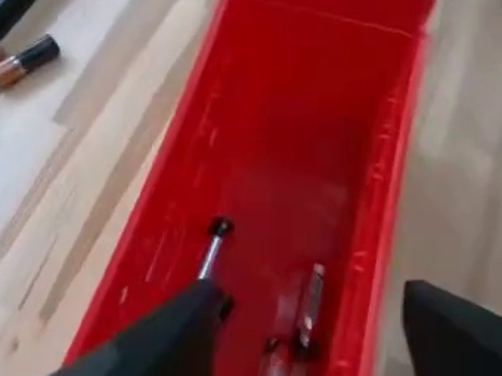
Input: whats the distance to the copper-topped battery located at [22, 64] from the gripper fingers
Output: 0.302 m.
